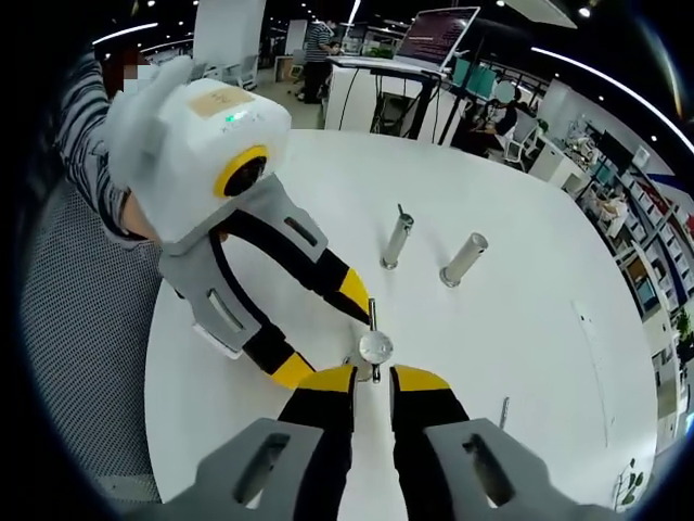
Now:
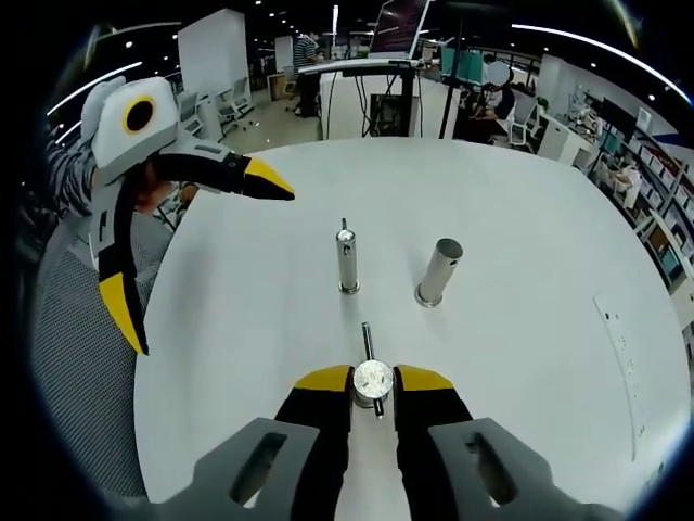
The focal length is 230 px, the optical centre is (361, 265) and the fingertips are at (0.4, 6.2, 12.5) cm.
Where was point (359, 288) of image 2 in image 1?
[397, 264]
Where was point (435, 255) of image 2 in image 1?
[467, 243]
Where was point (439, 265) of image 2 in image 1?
[468, 252]
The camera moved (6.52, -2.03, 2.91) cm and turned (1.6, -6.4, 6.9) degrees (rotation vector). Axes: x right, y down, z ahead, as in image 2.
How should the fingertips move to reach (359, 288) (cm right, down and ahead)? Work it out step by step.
Same point in image 1: (397, 264)
Lens distortion: small
With the camera's turn undone = (397, 264) rotated by (-1.6, 6.4, -6.9) degrees = (424, 264)
Shift in x = 424 - 359 = 65 px
Pixels from centre = 424 - 361 = 63 px
Depth = (focal length × move right - pixels from centre × move ahead) / shift = (230 × 6.52 - 63 × 2.91) / 65 = (1499.6 - 183.33) / 65 = 1316.27 / 65 = 20.3 cm
Right of the camera = (x - centre x) × depth / focal length = (359 - 361) × 20.3 / 230 = -0.2 cm
Down from the camera = (y - centre y) × depth / focal length = (288 - 265) × 20.3 / 230 = 2.0 cm
From the fingertips = (right, down, depth) - fingertips = (-0.2, 2.0, 20.3) - (0.4, 6.2, 12.5) = (-0.6, -4.2, 7.8) cm
Would the fingertips close on that exact spot? no
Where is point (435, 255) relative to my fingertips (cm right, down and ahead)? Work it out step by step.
Same point in image 1: (467, 243)
Lens distortion: too large to triangulate
Depth ≈ 16.0 cm
Right of the camera ≈ 5.3 cm
Down from the camera ≈ -0.7 cm
From the fingertips = (right, down, depth) - fingertips = (5.3, -0.7, 16.0) - (0.4, 6.2, 12.5) = (4.9, -6.9, 3.5) cm
Would the fingertips close on that exact spot? no
